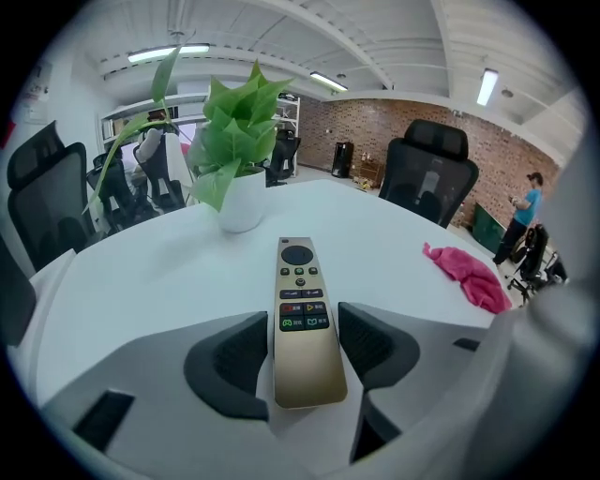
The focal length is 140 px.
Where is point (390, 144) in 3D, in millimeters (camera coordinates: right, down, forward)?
(529, -553, 674)

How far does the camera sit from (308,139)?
14.508ft

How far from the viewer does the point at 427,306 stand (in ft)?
0.384

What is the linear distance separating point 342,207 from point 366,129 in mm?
4403

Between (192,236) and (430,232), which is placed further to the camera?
(430,232)

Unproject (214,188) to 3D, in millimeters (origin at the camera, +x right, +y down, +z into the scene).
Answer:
(-81, -45, 115)

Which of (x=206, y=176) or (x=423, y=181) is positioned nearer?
(x=206, y=176)

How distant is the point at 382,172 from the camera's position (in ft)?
10.793

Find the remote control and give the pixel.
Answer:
[301, 300]

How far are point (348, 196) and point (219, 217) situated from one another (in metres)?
0.323

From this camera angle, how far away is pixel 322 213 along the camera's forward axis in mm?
275

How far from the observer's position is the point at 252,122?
136 millimetres

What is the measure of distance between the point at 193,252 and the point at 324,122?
208.94 inches

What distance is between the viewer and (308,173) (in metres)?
4.039

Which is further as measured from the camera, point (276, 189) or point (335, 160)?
point (335, 160)

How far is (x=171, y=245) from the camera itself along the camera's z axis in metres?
0.169

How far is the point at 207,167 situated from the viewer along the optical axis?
0.156 metres

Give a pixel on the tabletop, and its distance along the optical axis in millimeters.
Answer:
(393, 231), 240 millimeters

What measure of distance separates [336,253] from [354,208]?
17.3cm
